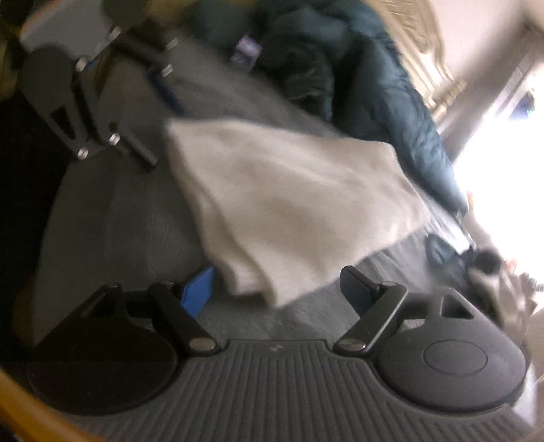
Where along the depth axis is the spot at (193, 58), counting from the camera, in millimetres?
456 mm.

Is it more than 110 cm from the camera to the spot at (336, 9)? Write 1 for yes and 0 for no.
0

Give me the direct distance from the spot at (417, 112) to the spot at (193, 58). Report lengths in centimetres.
78.2 cm.

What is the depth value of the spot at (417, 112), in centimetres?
79.5 cm.

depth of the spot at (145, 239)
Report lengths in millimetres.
164 mm.

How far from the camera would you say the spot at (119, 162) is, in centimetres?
18.7 cm.

